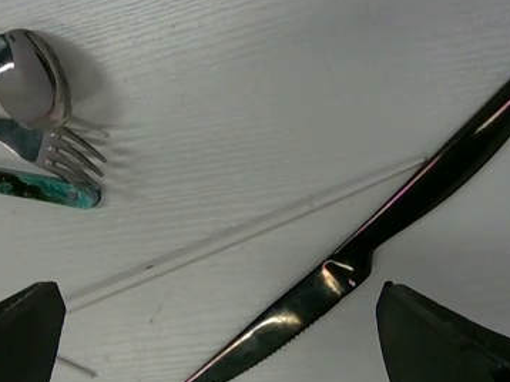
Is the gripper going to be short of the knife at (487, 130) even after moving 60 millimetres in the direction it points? Yes.
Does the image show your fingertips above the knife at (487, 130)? No.
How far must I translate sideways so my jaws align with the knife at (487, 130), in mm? 107 millimetres right.
